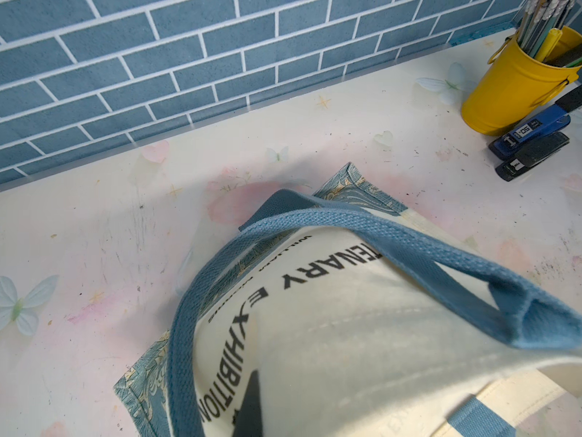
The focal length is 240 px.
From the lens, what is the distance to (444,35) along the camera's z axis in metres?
0.584

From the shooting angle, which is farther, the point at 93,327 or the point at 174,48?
the point at 174,48

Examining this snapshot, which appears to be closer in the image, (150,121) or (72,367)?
(72,367)

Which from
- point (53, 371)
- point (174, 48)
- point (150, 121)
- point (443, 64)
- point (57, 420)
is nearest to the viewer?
point (57, 420)

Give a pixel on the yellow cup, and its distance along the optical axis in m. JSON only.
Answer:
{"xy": [514, 87], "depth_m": 0.399}

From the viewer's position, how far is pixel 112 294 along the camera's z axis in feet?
1.117

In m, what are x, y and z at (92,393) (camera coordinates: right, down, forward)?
(-0.267, 0.219, 0.290)

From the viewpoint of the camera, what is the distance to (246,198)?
417mm

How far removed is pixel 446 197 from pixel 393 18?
332 millimetres

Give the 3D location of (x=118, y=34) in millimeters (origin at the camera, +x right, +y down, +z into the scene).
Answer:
(-244, -242, 334)

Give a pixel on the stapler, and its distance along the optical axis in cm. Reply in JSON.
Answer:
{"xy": [533, 132], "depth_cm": 43.0}

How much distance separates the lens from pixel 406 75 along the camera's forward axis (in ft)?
1.796

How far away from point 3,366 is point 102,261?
180 mm

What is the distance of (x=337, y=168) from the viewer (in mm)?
451

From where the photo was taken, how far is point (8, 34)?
28.3cm

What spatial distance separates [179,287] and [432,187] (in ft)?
1.444

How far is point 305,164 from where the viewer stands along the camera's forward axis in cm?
45.1

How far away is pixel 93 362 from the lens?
30.4cm

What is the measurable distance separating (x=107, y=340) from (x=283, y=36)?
53.3 cm
